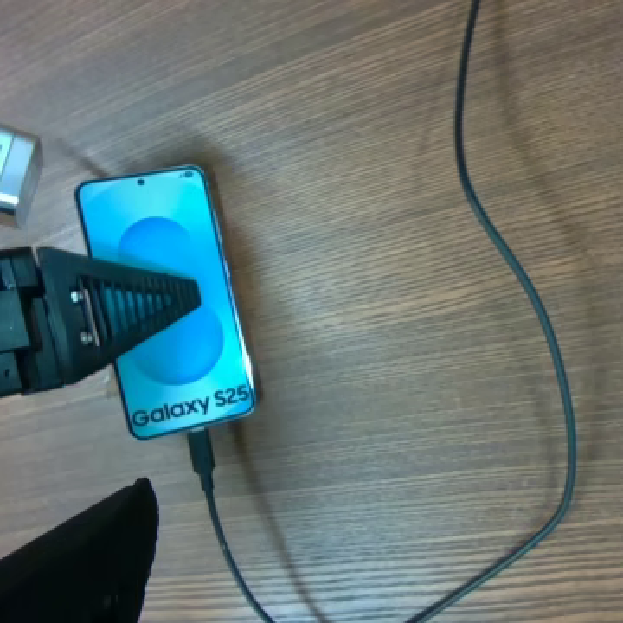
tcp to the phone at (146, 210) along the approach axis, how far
0.232 meters

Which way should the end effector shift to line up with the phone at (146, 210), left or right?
left

